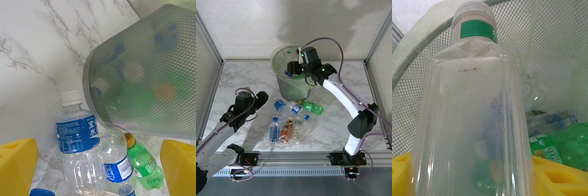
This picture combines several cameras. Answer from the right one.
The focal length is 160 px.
Q1. Verify: TCP axis passes within 4.2 cm of the bin at pixel 400,98. True or false?
A1. False.

Q2. how much further does the gripper need to advance to be level with the bin at pixel 400,98
A2. About 9.1 cm.

